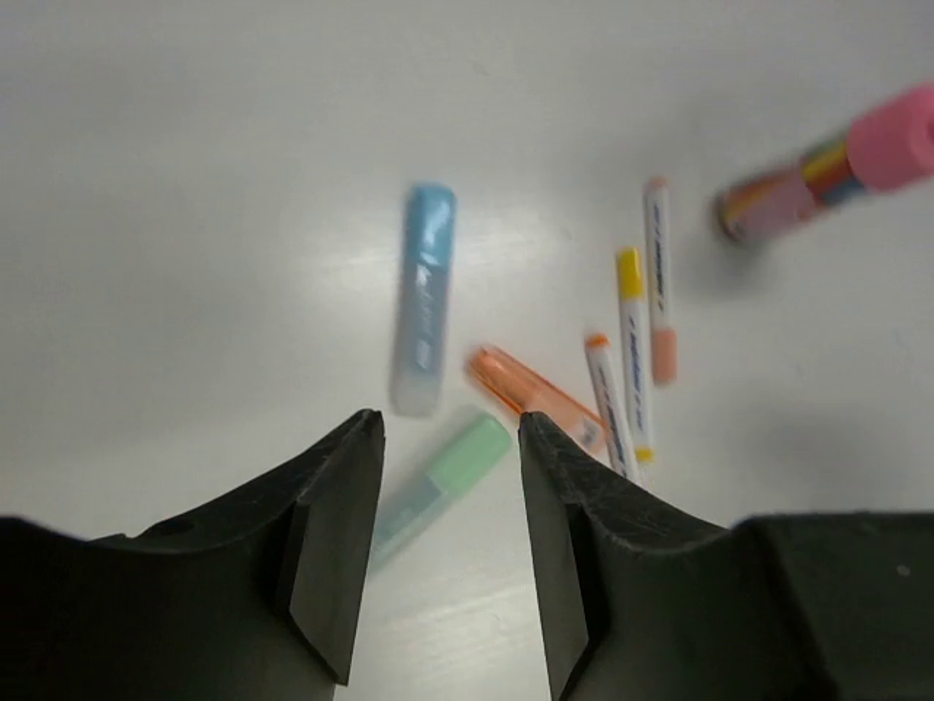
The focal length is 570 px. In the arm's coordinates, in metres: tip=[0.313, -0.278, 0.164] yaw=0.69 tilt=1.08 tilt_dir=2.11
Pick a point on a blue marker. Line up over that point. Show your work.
Blue marker: pixel (429, 218)
Going straight down, the gripper lands at: (380, 439)
Error right in the picture ≈ 0.020 m
Error up in the picture ≈ 0.109 m
Picture right, in the arm's axes = (cos(yaw), sin(yaw)) = (cos(0.69), sin(0.69)) = (0.771, 0.637)
Picture up, in the arm's axes = (-sin(yaw), cos(yaw)) = (-0.637, 0.771)
Move = error right · picture right + error up · picture up = 0.020 · (0.771, 0.637) + 0.109 · (-0.637, 0.771) = (-0.054, 0.097) m
Target = tip + move = (0.313, -0.278) + (-0.054, 0.097) = (0.259, -0.181) m
Length of the move = √((-0.054)² + 0.097²) = 0.111 m
Already lined up (within 0.02 m)? 0.111 ≥ 0.02, so no
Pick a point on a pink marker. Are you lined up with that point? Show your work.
Pink marker: pixel (883, 154)
Going straight down, the gripper lands at: (380, 439)
Error right in the picture ≈ 0.209 m
Error up in the picture ≈ 0.124 m
Picture right, in the arm's axes = (cos(yaw), sin(yaw)) = (cos(0.69), sin(0.69)) = (0.771, 0.637)
Picture up, in the arm's axes = (-sin(yaw), cos(yaw)) = (-0.637, 0.771)
Move = error right · picture right + error up · picture up = 0.209 · (0.771, 0.637) + 0.124 · (-0.637, 0.771) = (0.082, 0.229) m
Target = tip + move = (0.313, -0.278) + (0.082, 0.229) = (0.395, -0.049) m
Length of the move = √(0.082² + 0.229²) = 0.243 m
Lined up (within 0.02 m)? 0.243 ≥ 0.02, so no
